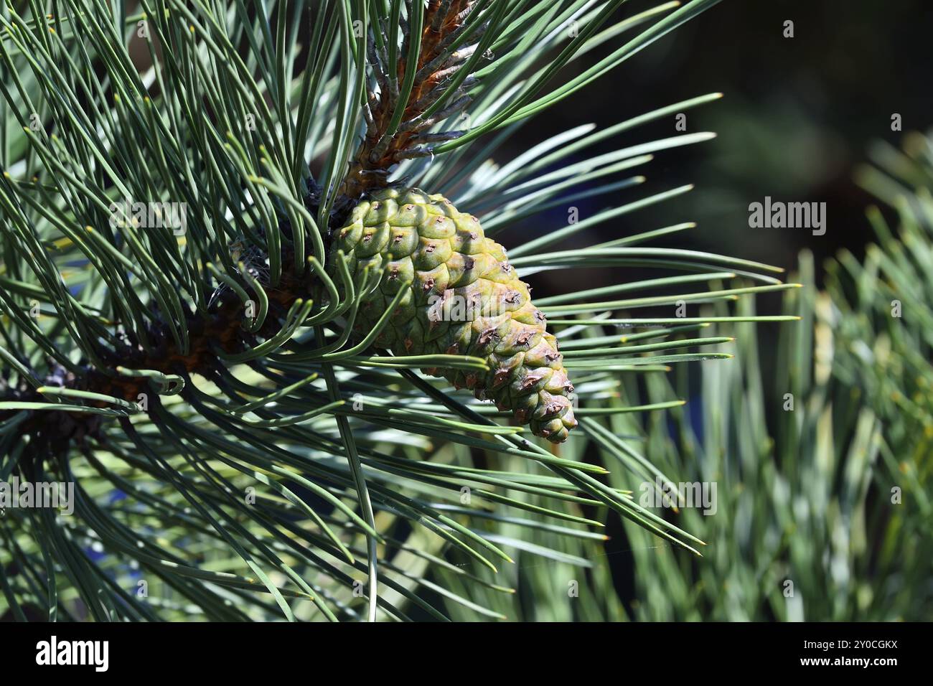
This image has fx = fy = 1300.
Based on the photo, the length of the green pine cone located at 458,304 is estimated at 5.3 cm.
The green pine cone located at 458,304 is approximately 2.5 cm in width.
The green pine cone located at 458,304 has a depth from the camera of 22.2 cm.
